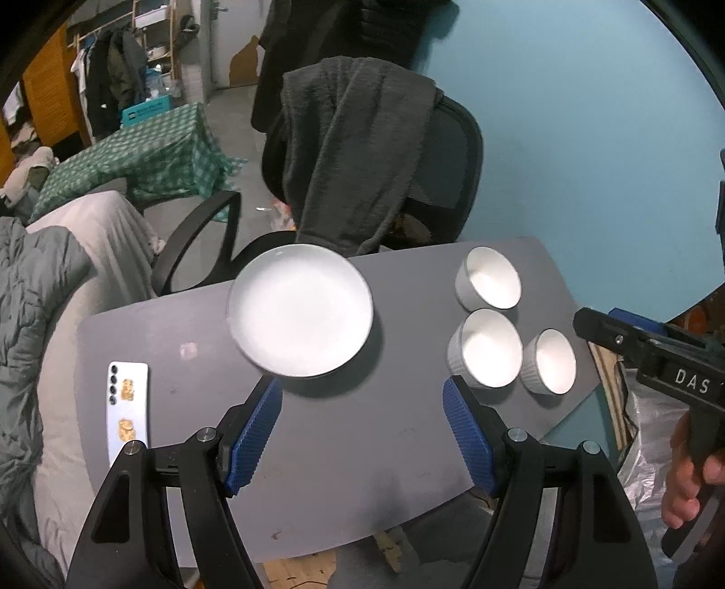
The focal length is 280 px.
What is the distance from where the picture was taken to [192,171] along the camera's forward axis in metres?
1.06

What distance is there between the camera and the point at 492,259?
16.20 inches

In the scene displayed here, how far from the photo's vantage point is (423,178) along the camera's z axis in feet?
1.58

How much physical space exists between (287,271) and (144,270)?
936 mm

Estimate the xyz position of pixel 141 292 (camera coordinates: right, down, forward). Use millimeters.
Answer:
(-849, -54, 825)

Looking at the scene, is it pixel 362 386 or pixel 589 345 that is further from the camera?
pixel 589 345

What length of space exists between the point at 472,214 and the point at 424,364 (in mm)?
562

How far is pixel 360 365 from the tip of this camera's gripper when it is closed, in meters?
0.21

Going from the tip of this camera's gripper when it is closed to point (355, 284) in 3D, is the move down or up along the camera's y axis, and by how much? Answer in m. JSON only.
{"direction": "up", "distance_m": 0.062}

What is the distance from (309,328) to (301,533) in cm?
25.5

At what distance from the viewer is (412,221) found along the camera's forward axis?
558mm

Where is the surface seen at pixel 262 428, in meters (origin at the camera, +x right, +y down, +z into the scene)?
(-0.035, 0.043, 0.086)

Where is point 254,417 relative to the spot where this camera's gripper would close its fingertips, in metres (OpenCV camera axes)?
(-0.035, 0.002, -0.048)

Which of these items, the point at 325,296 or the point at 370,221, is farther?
the point at 370,221

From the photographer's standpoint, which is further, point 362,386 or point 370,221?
point 370,221

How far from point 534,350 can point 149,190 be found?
1.62m

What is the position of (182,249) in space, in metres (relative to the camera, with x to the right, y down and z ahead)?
(-0.320, -0.101, 0.415)

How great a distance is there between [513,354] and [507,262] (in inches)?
5.98

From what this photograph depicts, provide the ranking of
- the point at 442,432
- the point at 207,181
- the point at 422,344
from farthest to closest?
1. the point at 207,181
2. the point at 422,344
3. the point at 442,432

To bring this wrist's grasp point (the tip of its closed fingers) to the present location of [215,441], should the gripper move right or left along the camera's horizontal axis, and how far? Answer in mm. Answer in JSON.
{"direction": "left", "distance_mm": 44}

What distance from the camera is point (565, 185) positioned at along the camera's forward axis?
0.42 metres

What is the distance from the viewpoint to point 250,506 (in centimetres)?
23.6

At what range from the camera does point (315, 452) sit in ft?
0.93

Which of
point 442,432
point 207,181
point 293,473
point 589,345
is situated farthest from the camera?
point 207,181

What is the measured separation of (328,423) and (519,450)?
10.59 inches

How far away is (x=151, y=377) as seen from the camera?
0.879 feet

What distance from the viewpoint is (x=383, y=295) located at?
38.8 centimetres
